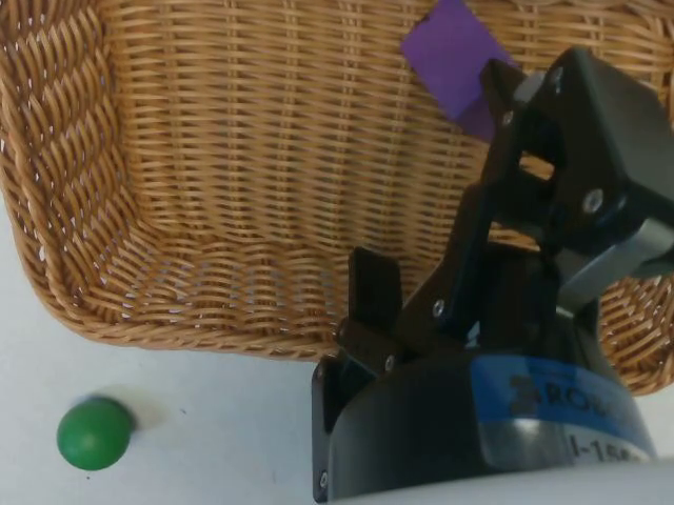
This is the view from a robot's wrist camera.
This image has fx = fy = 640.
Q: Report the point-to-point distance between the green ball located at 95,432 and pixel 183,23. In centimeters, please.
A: Close to 25.2 cm.
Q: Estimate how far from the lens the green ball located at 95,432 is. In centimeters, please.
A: The camera is 39.1 cm from the green ball located at 95,432.
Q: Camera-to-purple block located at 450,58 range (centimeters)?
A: Estimated at 24.3 cm.
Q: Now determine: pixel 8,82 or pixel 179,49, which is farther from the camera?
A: That's pixel 179,49.
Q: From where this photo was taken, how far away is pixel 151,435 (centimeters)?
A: It's 43.4 cm away.
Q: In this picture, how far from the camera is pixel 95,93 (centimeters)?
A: It's about 26.7 cm away.
